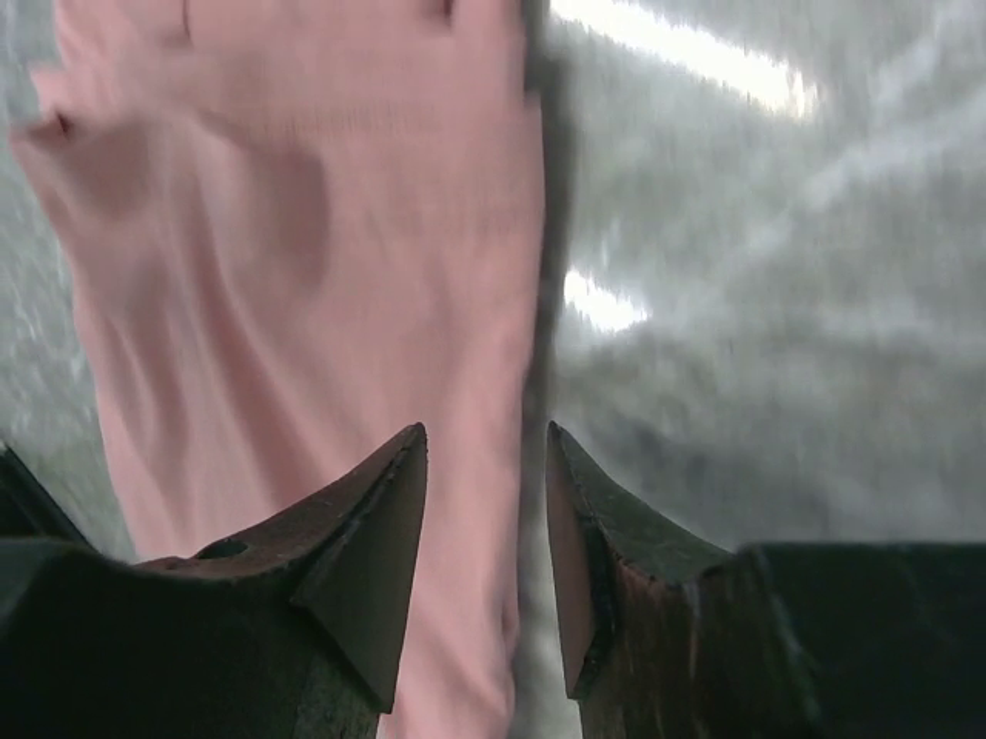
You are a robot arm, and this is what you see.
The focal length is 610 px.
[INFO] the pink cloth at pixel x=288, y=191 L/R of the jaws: Left
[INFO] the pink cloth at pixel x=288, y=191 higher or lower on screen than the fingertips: Higher
